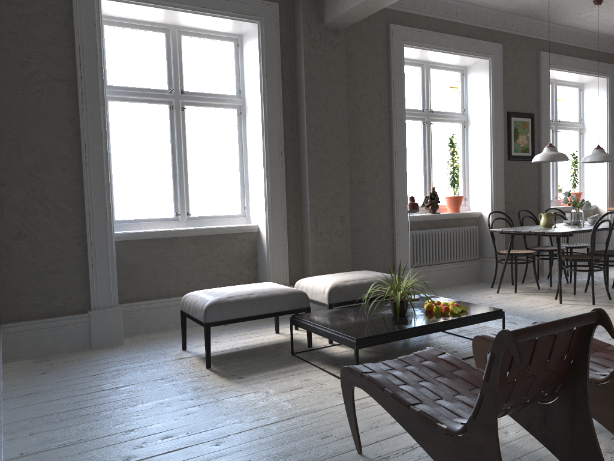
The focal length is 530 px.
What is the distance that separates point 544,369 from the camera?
6.18 ft

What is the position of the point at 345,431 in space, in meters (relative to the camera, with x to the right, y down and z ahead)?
(0.08, 0.98, 2.58)

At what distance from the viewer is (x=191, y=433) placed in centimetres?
262

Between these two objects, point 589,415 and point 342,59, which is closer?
point 589,415

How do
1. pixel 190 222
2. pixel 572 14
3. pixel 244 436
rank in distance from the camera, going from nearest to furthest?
pixel 244 436, pixel 190 222, pixel 572 14

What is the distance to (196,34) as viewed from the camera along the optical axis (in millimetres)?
5008

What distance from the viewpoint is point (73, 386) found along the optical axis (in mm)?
3356

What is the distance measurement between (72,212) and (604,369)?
3771 mm

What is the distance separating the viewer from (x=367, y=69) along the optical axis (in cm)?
557

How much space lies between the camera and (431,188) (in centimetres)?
659

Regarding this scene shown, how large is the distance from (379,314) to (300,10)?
296 centimetres

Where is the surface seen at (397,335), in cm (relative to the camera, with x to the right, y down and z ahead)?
(43, 66, 333)

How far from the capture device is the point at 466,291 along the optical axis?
6.18 metres

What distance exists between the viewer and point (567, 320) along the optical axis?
1776mm

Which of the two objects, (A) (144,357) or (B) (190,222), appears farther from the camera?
(B) (190,222)

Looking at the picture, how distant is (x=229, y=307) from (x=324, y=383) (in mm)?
888

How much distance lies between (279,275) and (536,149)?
161 inches

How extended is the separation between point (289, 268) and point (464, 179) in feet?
9.73

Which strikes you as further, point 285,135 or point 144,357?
point 285,135

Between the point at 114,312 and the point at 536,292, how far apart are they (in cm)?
444

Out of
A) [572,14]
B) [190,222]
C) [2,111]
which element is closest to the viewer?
[2,111]

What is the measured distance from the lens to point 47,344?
13.3 feet

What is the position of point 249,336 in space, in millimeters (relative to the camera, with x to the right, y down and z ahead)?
(-673, 888, 4457)
